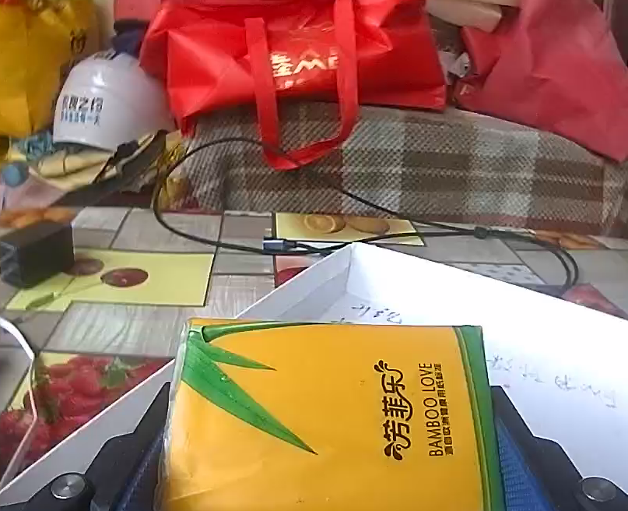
Q1. From where this photo was taken, how far away is the white tray seen at (610, 360)? Reply in plain English.
A1. Close to 27.3 cm.

Q2. At which pixel can you see the yellow tissue pack, and how far away, in centimeters?
A2. (330, 430), 9.1 cm

Q3. Let me check the distance from the point at (74, 119) to the point at (464, 392). Reply in plain English.
A3. The distance is about 73.3 cm.

